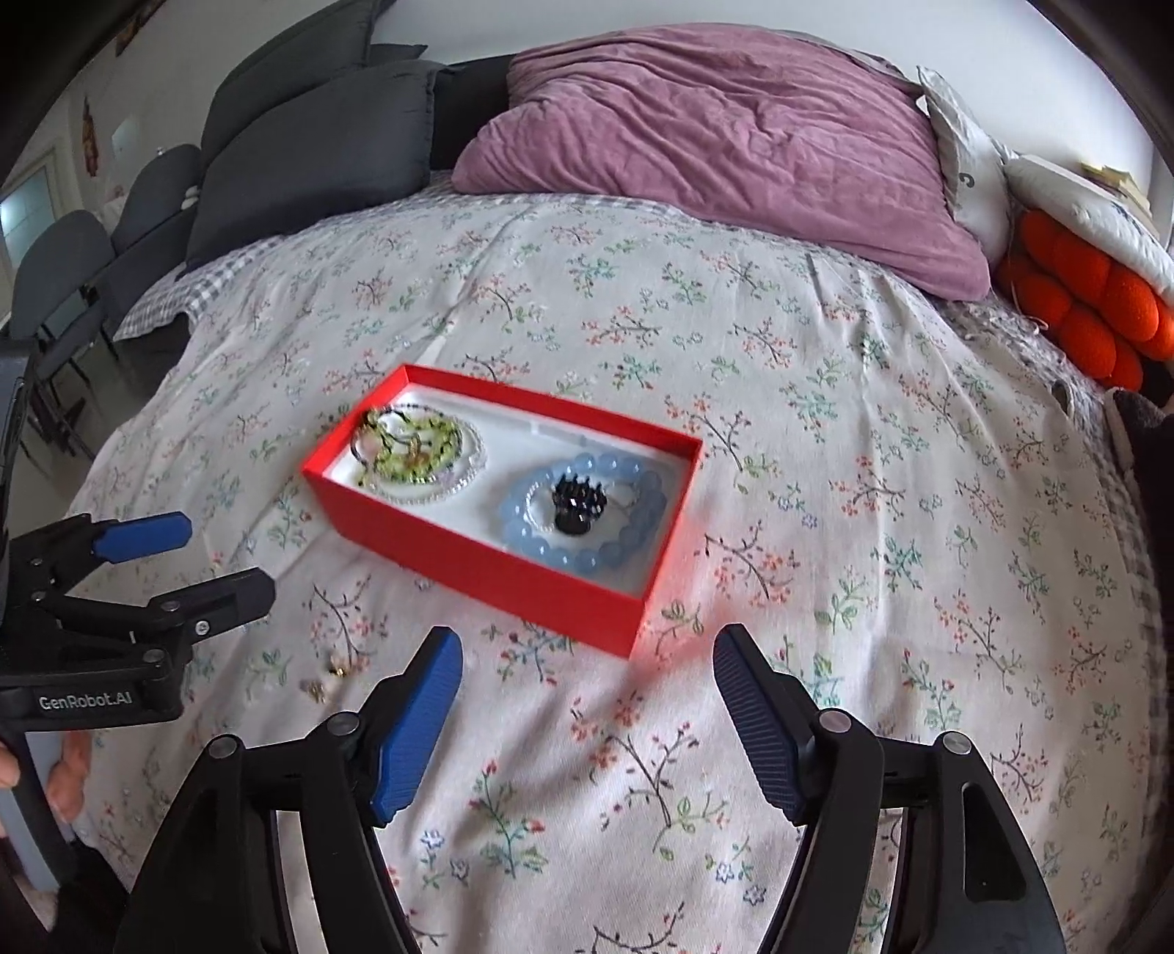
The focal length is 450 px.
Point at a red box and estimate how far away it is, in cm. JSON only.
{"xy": [585, 610], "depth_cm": 17.4}
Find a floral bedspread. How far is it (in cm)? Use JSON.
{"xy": [902, 514], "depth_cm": 23.9}
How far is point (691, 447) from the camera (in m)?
0.208
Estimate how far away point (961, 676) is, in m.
0.172
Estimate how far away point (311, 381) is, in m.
0.310
